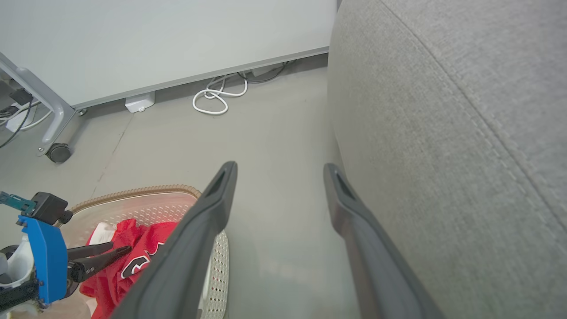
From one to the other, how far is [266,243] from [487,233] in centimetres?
37.2

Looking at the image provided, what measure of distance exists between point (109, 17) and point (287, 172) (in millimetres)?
593

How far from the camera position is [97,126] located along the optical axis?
2.447ft

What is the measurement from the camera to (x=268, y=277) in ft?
1.276

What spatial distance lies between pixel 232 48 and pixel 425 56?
0.582 meters

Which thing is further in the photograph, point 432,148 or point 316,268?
point 316,268

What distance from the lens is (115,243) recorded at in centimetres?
31.8

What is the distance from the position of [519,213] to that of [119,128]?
36.02 inches

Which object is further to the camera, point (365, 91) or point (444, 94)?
point (365, 91)

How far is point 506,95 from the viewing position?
0.108m

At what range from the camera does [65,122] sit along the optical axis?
2.281 feet

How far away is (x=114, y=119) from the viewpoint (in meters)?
0.753

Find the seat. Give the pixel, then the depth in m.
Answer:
[443, 133], 0.129 m

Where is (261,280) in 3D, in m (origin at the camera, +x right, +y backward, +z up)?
(-0.037, -0.387, -0.219)

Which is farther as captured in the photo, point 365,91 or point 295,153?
point 295,153

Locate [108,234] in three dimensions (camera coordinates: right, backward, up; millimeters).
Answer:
(-302, -367, -131)

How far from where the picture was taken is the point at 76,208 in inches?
13.85

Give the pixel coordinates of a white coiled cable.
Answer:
[217,95]

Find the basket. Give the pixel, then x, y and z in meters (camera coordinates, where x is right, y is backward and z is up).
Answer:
[146,195], at (-0.224, -0.355, -0.061)

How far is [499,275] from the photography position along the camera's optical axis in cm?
9.2
